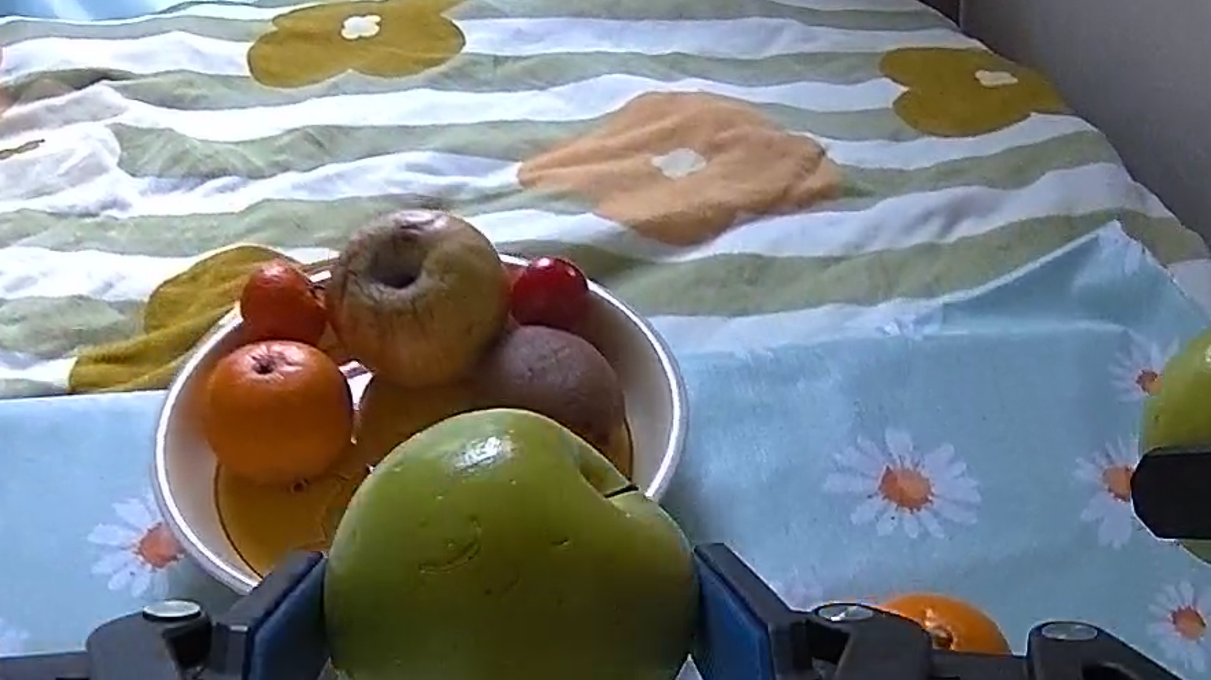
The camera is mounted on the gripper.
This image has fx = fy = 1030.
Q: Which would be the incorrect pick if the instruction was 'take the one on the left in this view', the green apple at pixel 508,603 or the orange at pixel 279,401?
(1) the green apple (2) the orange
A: (1)
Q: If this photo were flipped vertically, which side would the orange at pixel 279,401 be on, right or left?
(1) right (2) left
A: (2)
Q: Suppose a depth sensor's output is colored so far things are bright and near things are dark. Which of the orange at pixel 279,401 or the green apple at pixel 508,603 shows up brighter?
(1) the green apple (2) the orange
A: (2)
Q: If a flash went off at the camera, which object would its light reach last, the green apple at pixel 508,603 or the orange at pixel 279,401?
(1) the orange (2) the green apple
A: (1)
